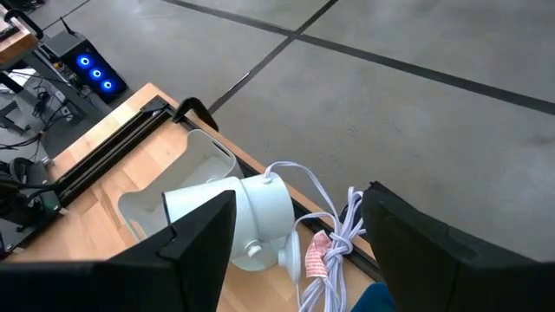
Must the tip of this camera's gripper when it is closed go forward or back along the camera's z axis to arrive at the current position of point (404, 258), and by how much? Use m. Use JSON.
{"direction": "back", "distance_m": 0.031}

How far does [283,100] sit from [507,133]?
1.220 meters

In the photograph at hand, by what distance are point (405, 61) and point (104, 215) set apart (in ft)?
5.984

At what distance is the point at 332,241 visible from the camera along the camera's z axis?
38.3 cm

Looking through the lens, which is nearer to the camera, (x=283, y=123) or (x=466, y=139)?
(x=466, y=139)

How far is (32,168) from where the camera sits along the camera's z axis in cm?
69.4

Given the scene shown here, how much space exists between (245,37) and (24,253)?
7.371ft

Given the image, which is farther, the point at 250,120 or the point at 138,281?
the point at 250,120

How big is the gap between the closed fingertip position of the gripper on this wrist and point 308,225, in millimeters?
347

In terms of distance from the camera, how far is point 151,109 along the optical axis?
27.64 inches

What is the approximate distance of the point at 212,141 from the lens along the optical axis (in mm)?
525

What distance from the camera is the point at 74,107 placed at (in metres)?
1.959

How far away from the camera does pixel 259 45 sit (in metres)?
2.319

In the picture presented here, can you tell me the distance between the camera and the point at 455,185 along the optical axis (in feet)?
4.144

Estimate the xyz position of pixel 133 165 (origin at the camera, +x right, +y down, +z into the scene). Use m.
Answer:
(-0.326, 0.026, 0.639)

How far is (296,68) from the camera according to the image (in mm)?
2028

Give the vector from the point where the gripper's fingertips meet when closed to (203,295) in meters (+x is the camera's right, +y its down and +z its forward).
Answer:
(-0.029, 0.018, -0.037)

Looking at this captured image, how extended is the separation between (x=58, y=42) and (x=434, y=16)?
2844mm

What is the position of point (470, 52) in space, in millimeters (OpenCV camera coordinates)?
(1165, -612, 1672)

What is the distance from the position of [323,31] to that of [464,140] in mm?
1333

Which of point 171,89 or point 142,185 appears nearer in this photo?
point 142,185

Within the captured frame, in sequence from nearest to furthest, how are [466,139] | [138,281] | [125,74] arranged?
[138,281] → [466,139] → [125,74]

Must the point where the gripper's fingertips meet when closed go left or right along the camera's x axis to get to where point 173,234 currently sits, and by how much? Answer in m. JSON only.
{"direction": "left", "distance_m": 0.036}

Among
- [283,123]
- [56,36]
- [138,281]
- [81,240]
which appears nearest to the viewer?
[138,281]

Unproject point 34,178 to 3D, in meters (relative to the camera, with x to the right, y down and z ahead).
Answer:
(-0.582, 0.057, 0.671)

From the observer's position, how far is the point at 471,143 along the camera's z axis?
1.352m

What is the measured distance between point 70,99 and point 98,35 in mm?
2096
